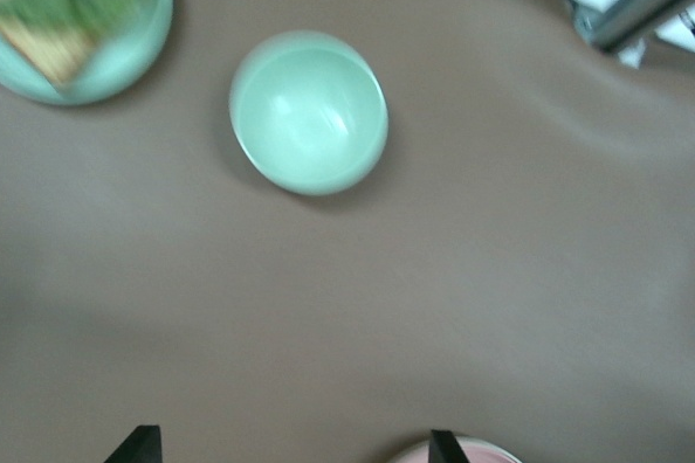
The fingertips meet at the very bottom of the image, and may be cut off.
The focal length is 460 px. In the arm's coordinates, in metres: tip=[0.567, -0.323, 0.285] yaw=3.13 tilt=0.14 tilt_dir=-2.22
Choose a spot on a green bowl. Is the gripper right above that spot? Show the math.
Green bowl: pixel (309, 113)
Spot straight below the gripper: (290, 353)
Gap right in the picture ≈ 0.021 m
Gap up in the picture ≈ 0.232 m
Picture right, in the arm's axes = (cos(yaw), sin(yaw)) = (cos(3.13), sin(3.13)) = (-1.000, 0.012)
Picture up, in the arm's axes = (-sin(yaw), cos(yaw)) = (-0.012, -1.000)
Move = gap right × picture right + gap up × picture up = 0.021 × (-1.000, 0.012) + 0.232 × (-0.012, -1.000) = (-0.024, -0.232) m
Goal = tip + move = (0.567, -0.323) + (-0.024, -0.232) = (0.543, -0.555) m
Length of the move = √((-0.024)² + (-0.232)²) = 0.233 m
Lined up (within 0.02 m)? 0.233 ≥ 0.02, so no
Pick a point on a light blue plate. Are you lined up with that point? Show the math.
Light blue plate: pixel (129, 54)
Spot straight below the gripper: (290, 353)
Gap right in the picture ≈ -0.148 m
Gap up in the picture ≈ 0.288 m
Picture right, in the arm's axes = (cos(yaw), sin(yaw)) = (cos(3.13), sin(3.13)) = (-1.000, 0.012)
Picture up, in the arm's axes = (-sin(yaw), cos(yaw)) = (-0.012, -1.000)
Move = gap right × picture right + gap up × picture up = -0.148 × (-1.000, 0.012) + 0.288 × (-0.012, -1.000) = (0.145, -0.290) m
Goal = tip + move = (0.567, -0.323) + (0.145, -0.290) = (0.712, -0.613) m
Length of the move = √(0.145² + (-0.290)²) = 0.324 m
Lined up (within 0.02 m)? 0.324 ≥ 0.02, so no
